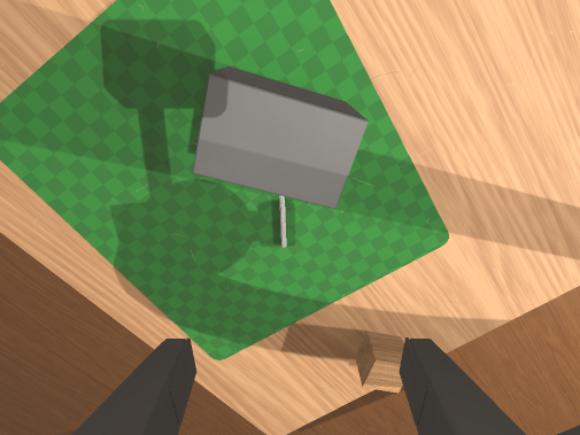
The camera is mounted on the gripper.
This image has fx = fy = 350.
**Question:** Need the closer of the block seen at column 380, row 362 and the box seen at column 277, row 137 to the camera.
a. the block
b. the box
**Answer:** b. the box

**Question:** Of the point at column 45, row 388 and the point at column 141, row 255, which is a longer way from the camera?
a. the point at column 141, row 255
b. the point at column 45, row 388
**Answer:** b. the point at column 45, row 388

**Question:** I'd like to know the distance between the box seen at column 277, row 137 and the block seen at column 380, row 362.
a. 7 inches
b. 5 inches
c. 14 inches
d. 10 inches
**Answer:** d. 10 inches

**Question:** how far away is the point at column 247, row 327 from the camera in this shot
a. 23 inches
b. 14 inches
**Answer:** b. 14 inches

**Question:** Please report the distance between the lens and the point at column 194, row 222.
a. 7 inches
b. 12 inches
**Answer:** b. 12 inches

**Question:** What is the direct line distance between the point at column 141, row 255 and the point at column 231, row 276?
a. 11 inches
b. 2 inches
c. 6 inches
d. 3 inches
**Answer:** d. 3 inches

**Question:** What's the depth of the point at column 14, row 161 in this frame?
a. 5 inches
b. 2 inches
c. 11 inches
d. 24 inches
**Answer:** c. 11 inches

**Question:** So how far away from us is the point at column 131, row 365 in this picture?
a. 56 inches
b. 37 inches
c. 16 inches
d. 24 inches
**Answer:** a. 56 inches

